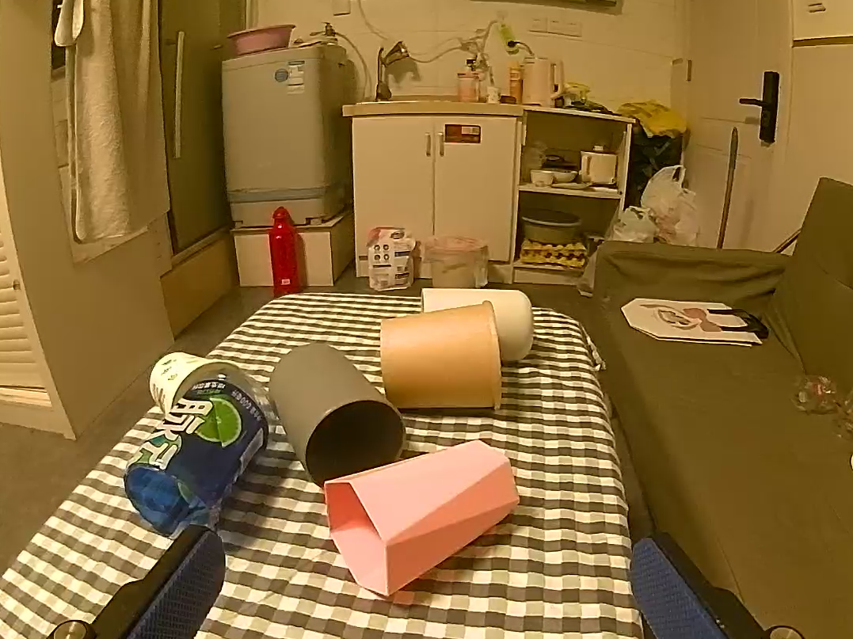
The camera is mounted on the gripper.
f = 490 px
Would the robot find the brown paper cup at (440, 360) too wide for its fingers, which open to 0.04 meters?
1. No
2. Yes
2.

Relative to the grey cup at (344, 427), how far left/right, up/down and forward/back is the brown paper cup at (440, 360), using the camera's directions?
1. left: 0.069 meters, then up: 0.049 meters, then forward: 0.014 meters
2. right: 0.069 meters, then down: 0.049 meters, then forward: 0.014 meters
3. right: 0.069 meters, then up: 0.049 meters, then forward: 0.014 meters
4. left: 0.069 meters, then down: 0.049 meters, then forward: 0.014 meters
3.

